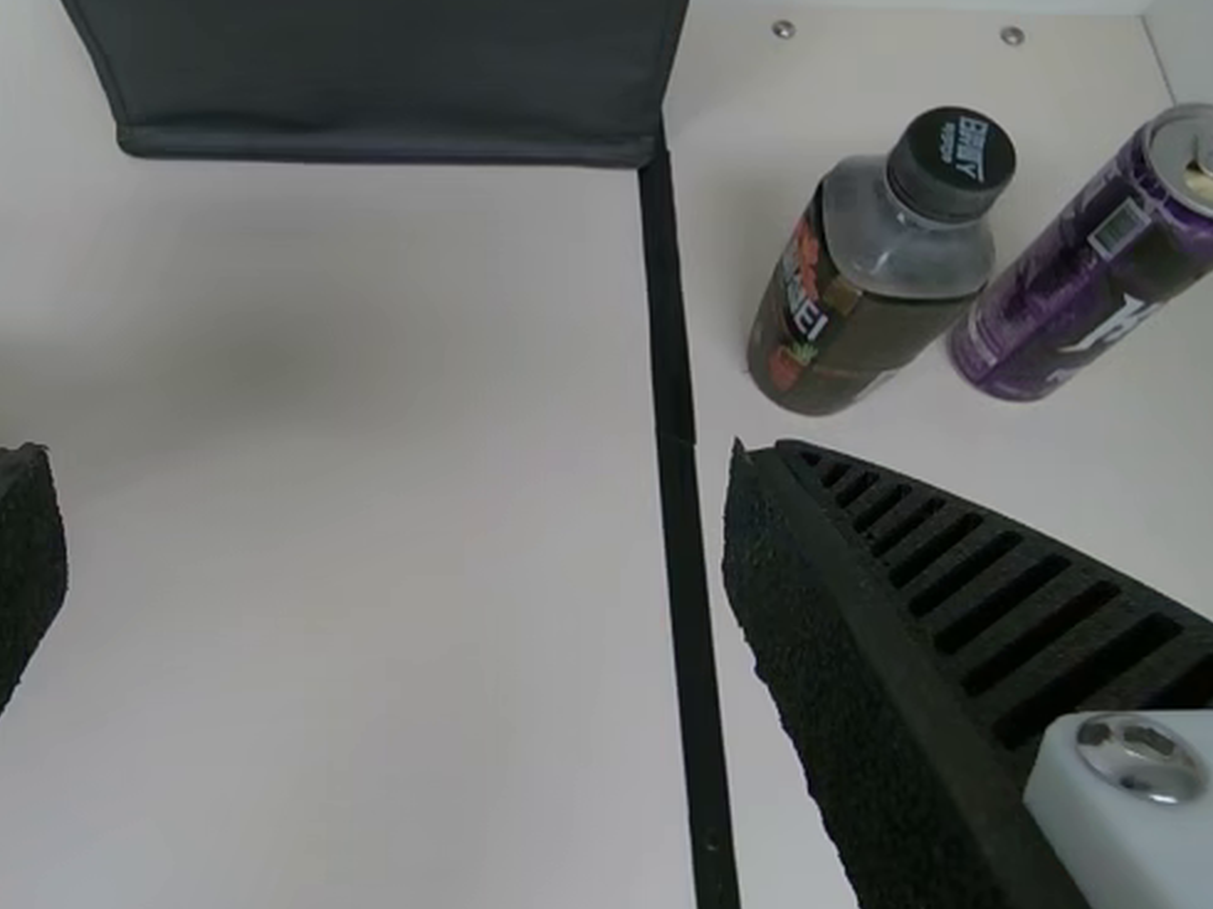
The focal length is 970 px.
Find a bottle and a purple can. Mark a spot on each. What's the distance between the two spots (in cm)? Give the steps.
Bottle: pixel (888, 260), depth ≈ 37.1 cm
Purple can: pixel (1167, 211), depth ≈ 36.1 cm
Gap in the image plane ≈ 10.3 cm
Depth gap = 37.1 - 36.1 = 1.0 cm
Straight-line distance = √(gap in the image plane² + depth gap²) = √(10.3² + 1.0²) = 10.3 cm
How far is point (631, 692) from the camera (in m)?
0.424
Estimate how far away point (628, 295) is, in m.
0.511
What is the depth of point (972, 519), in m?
0.092
